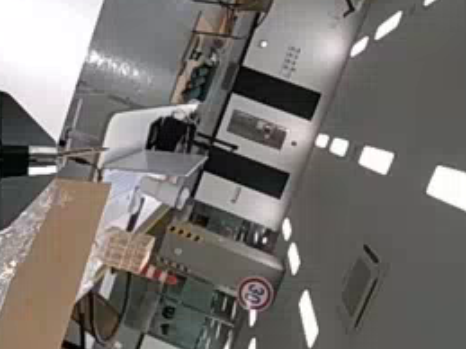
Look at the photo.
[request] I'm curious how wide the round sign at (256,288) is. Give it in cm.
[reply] 43
